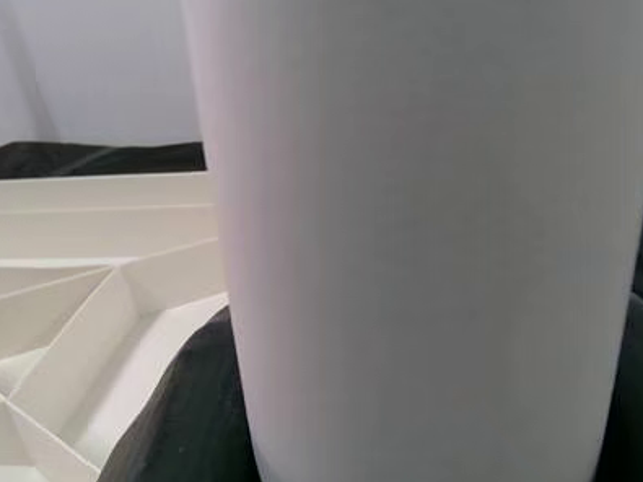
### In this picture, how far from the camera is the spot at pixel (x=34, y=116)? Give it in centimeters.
~63.7 centimeters

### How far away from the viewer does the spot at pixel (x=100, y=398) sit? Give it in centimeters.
~28.1 centimeters

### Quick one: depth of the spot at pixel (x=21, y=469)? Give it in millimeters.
~240 millimeters

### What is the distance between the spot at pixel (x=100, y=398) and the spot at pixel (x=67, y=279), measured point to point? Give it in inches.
~2.8 inches

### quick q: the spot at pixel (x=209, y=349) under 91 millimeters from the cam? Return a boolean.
true

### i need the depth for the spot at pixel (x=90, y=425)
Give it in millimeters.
~264 millimeters

